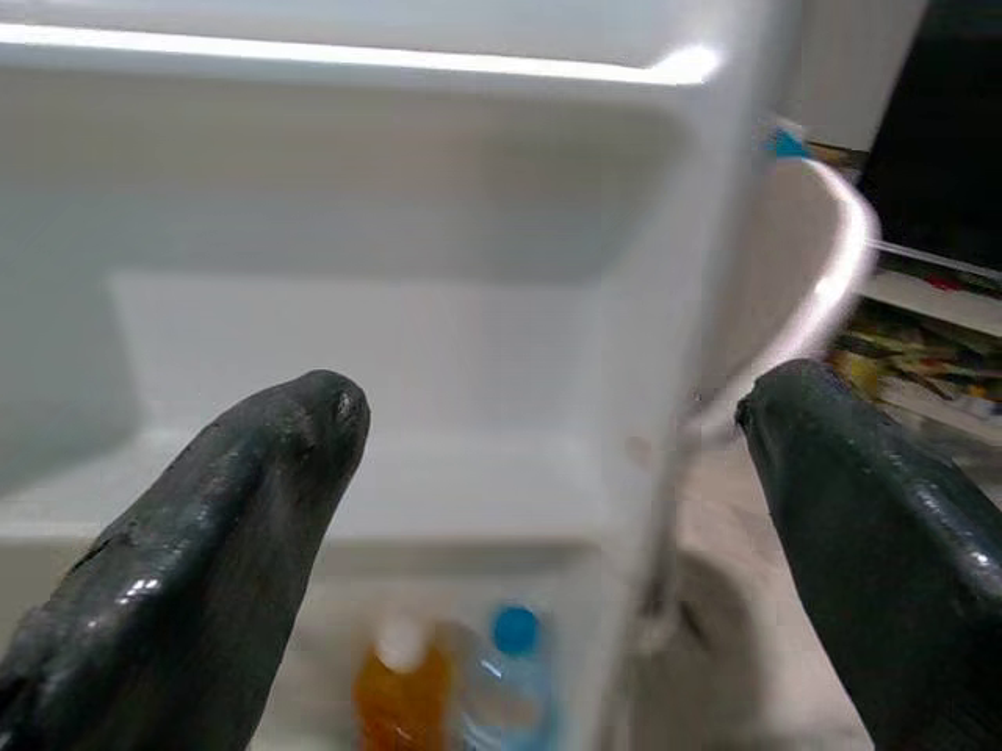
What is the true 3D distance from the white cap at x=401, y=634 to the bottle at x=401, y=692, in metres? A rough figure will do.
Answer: Just about 0.04 metres.
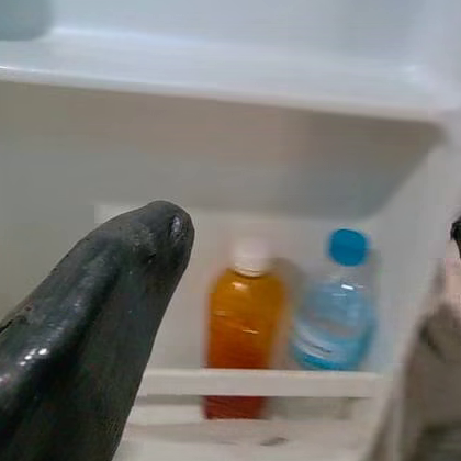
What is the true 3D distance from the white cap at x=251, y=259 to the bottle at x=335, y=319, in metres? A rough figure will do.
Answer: Just about 0.08 metres.
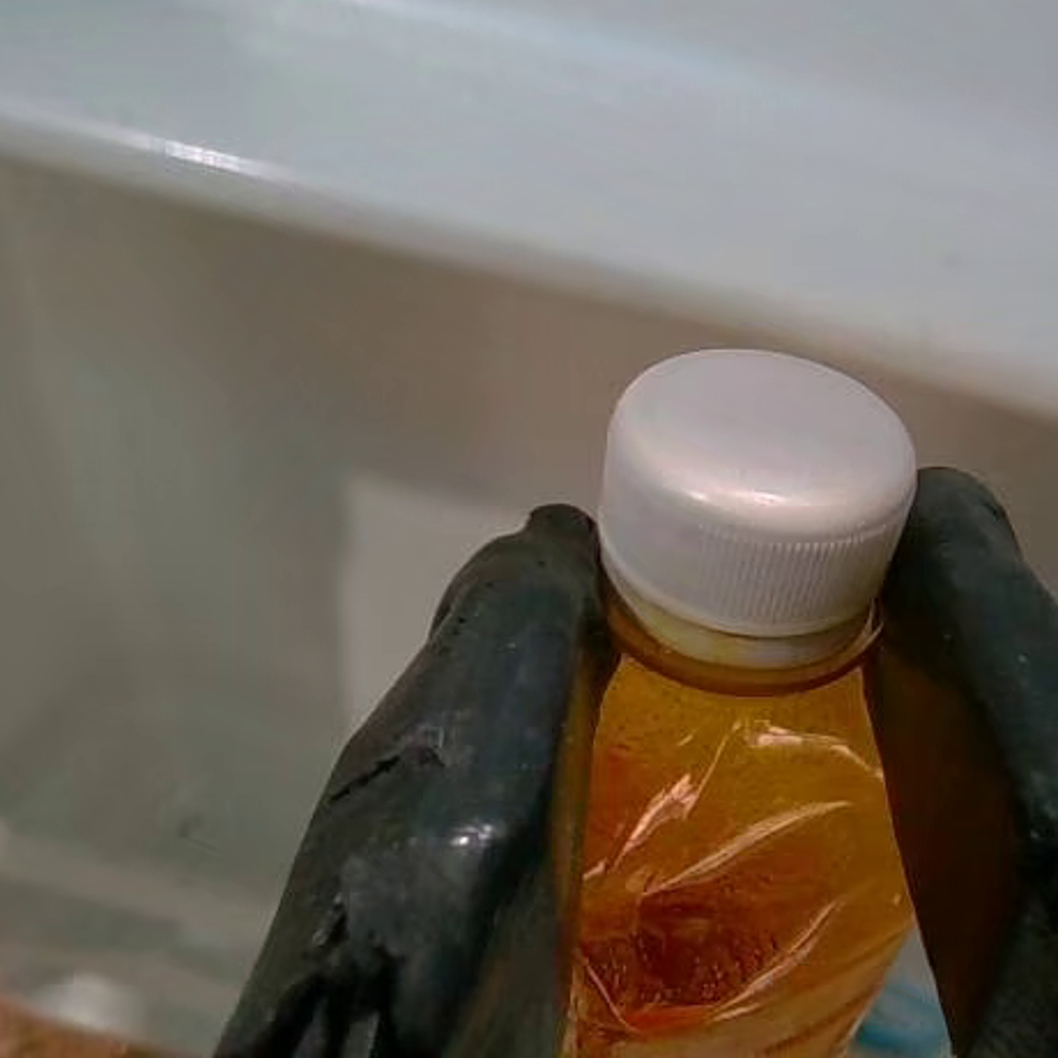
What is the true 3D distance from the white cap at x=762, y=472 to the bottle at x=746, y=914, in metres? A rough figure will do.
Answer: Just about 0.05 metres.
